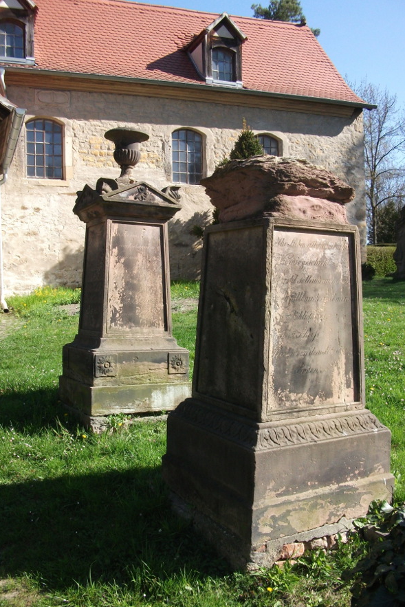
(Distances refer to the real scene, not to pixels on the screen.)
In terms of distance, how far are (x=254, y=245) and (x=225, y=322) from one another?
497 millimetres

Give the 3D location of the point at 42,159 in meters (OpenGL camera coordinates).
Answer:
(-4.87, 4.41, -17.09)

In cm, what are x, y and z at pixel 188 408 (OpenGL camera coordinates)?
(-8, -65, -344)

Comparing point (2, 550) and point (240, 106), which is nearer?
point (2, 550)

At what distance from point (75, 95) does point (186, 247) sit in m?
5.74

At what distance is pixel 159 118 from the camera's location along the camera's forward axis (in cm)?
1786

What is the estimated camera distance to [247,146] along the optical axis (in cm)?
1648

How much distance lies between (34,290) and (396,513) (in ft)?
50.8

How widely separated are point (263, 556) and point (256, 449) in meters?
0.51

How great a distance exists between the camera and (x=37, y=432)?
15.9ft

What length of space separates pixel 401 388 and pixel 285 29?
2007 centimetres

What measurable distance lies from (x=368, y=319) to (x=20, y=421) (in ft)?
22.0

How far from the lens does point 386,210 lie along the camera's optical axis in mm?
30741

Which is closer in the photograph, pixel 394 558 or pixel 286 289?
pixel 394 558

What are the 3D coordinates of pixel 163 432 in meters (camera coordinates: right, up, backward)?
(-0.34, -1.11, -4.80)

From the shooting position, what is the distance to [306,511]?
2873 mm

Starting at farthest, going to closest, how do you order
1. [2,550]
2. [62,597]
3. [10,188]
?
[10,188], [2,550], [62,597]

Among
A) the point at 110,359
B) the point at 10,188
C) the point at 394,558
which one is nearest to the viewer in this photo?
the point at 394,558

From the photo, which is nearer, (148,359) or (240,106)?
(148,359)

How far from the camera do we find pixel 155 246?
5398 mm

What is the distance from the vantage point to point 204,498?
311 cm

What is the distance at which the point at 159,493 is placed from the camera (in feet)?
11.3

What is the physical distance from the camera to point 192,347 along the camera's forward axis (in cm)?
800
